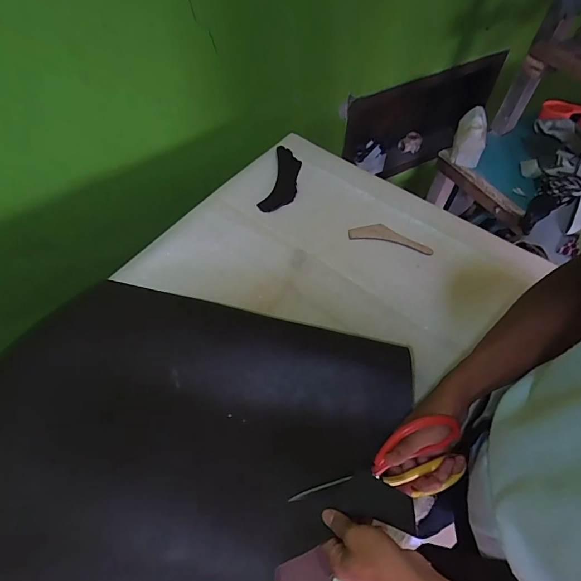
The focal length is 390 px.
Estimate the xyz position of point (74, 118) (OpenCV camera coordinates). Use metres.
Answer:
(-0.496, -0.394, 0.891)

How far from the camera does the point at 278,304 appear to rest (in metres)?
0.638

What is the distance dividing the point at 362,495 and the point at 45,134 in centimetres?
96.6

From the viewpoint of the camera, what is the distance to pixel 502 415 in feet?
1.312

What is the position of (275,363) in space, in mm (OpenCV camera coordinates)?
(-22, 104, 556)

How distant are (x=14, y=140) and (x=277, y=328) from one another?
725 mm

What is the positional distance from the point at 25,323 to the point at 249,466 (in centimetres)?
106.0

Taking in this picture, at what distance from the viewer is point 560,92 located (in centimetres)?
102.0

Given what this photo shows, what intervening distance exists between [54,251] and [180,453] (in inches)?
34.32

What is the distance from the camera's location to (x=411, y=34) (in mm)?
1137

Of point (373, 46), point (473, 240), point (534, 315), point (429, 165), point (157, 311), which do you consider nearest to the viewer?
point (534, 315)

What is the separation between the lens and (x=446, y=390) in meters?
0.457

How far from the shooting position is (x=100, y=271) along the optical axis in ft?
4.056

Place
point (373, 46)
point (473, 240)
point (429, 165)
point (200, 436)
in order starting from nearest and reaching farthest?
1. point (200, 436)
2. point (473, 240)
3. point (373, 46)
4. point (429, 165)

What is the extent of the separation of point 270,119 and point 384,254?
76.0 cm

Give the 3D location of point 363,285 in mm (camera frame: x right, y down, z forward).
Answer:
(126, -9, 665)

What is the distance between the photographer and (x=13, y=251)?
1047mm

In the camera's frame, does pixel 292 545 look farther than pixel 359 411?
No

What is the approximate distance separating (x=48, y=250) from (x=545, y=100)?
1424 millimetres

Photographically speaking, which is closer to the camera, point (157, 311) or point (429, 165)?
point (157, 311)

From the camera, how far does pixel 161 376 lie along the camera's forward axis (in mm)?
549

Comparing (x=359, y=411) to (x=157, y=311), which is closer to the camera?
(x=359, y=411)

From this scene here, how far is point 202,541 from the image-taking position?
17.83 inches
